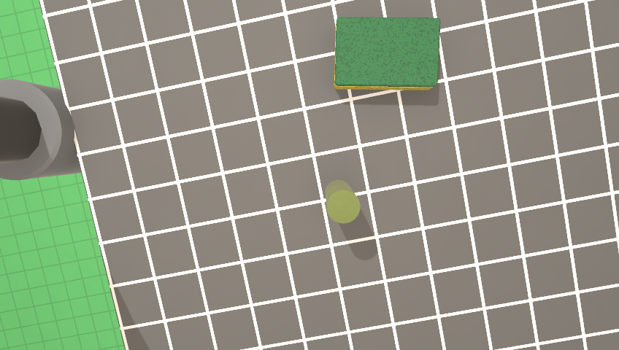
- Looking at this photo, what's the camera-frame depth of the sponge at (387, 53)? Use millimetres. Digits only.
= 304
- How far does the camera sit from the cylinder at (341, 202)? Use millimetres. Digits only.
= 261
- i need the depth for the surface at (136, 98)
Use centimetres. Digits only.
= 33.8
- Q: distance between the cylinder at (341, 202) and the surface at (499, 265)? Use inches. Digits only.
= 7.3
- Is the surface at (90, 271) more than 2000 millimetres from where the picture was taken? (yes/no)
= no
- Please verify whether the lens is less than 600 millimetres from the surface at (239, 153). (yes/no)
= yes
